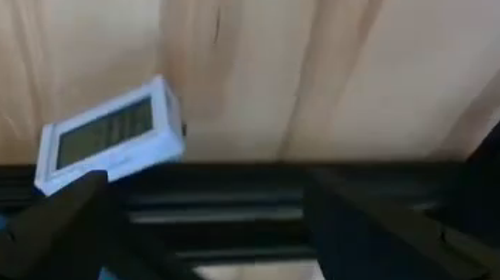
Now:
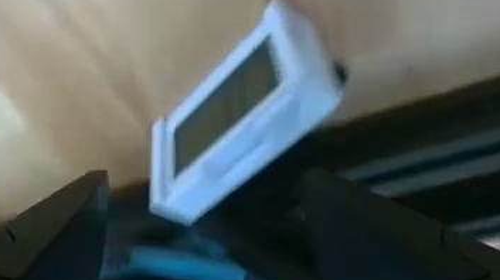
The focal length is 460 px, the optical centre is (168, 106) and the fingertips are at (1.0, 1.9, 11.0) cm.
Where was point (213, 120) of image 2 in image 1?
[95, 137]
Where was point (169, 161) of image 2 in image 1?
[53, 157]
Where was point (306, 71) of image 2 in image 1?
[170, 126]
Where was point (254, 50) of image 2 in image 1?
[138, 100]
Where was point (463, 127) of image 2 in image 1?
[240, 185]
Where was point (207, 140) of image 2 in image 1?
[90, 150]
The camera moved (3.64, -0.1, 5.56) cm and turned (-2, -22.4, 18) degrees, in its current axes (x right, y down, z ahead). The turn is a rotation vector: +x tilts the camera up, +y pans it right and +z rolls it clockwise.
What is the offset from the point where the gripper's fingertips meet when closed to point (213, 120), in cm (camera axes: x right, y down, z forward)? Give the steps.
Match in image 1: (95, 137)
Lens distortion: small
With the camera's turn undone = (95, 137) rotated by (2, 22.4, -18) degrees = (285, 114)
Disparity in x = 285 - 213 = 72 px
Pixels from centre = 285 - 168 = 117 px
Depth = (focal length * move right - pixels from centre * move ahead) / disparity = (460 * 3.64 - 117 * 5.56) / 72 = (1674.4 - 650.52) / 72 = 1023.88 / 72 = 14.2 cm
Right of the camera = (x - centre x) * depth / focal length = (213 - 168) * 14.2 / 460 = 1.4 cm
Down from the camera = (y - centre y) * depth / focal length = (120 - 106) * 14.2 / 460 = 0.4 cm
Offset = (right, down, depth) - fingertips = (1.4, 0.4, 14.2) - (1.0, 1.9, 11.0) = (0.4, -1.5, 3.2) cm
Between the fingers? no
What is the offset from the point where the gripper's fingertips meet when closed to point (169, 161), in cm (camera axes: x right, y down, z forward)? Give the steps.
Match in image 1: (53, 157)
Lens distortion: small
With the camera's turn undone = (53, 157) rotated by (2, 22.4, -18) degrees = (251, 145)
Disparity in x = 251 - 169 = 82 px
Pixels from centre = 251 - 168 = 83 px
Depth = (focal length * move right - pixels from centre * move ahead) / disparity = (460 * 3.64 - 83 * 5.56) / 82 = (1674.4 - 461.48) / 82 = 1212.92 / 82 = 14.8 cm
Right of the camera = (x - centre x) * depth / focal length = (169 - 168) * 14.8 / 460 = 0.0 cm
Down from the camera = (y - centre y) * depth / focal length = (161 - 106) * 14.8 / 460 = 1.8 cm
Offset = (right, down, depth) - fingertips = (0.0, 1.8, 14.8) - (1.0, 1.9, 11.0) = (-1.0, -0.1, 3.8) cm
Between the fingers? no
